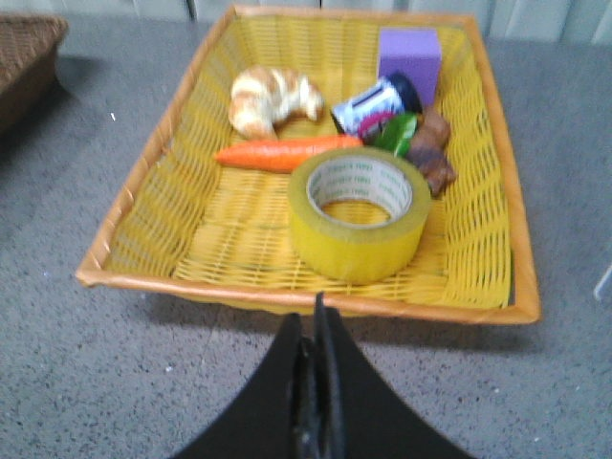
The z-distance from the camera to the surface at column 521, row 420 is 30.0 centimetres.
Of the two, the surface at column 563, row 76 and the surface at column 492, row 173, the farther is the surface at column 563, row 76.
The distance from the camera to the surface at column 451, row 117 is 47.8 centimetres.
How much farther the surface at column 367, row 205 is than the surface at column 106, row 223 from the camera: 9.5 centimetres.
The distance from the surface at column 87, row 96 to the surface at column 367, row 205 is 37.0 centimetres.
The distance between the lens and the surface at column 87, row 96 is 56.4 centimetres.
